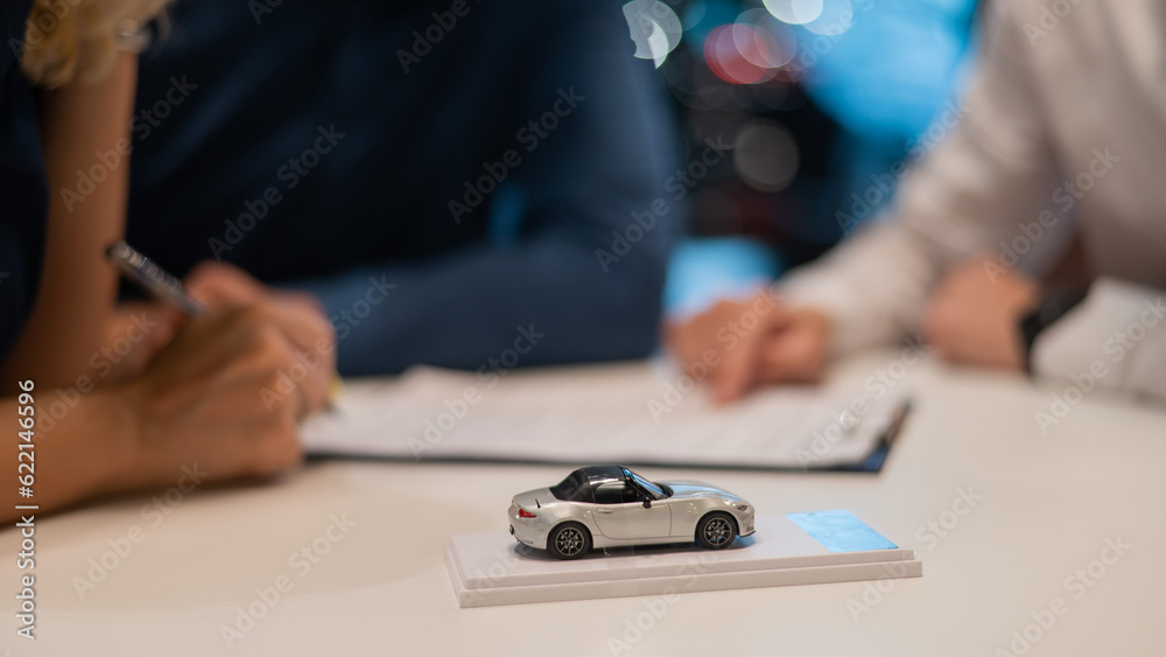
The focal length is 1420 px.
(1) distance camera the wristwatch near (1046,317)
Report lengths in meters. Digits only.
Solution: 0.779
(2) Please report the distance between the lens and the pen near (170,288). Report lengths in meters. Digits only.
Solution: 0.651
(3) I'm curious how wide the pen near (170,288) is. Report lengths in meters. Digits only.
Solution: 0.011
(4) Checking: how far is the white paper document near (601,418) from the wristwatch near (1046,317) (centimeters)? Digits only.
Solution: 26.0
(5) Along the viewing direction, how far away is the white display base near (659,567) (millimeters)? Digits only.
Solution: 481
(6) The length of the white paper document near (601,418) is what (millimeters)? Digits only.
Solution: 287
